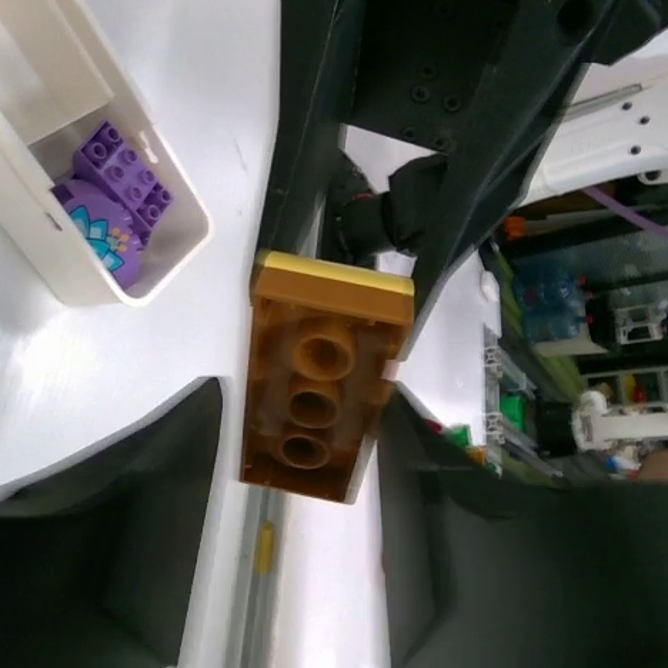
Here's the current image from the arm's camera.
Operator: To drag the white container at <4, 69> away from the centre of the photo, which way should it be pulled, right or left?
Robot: Left
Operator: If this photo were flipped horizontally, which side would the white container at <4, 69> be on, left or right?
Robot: Right
